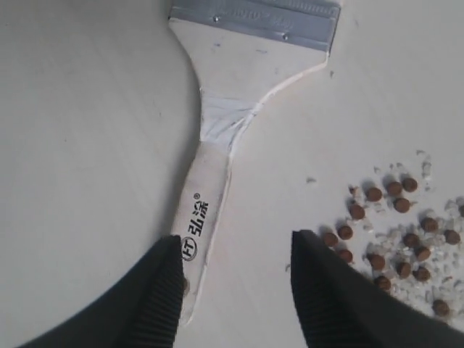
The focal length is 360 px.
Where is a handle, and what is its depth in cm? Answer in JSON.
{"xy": [201, 196], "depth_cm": 19.4}
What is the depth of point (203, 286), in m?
0.200
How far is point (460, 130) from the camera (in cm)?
19.6
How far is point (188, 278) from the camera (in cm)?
19.4
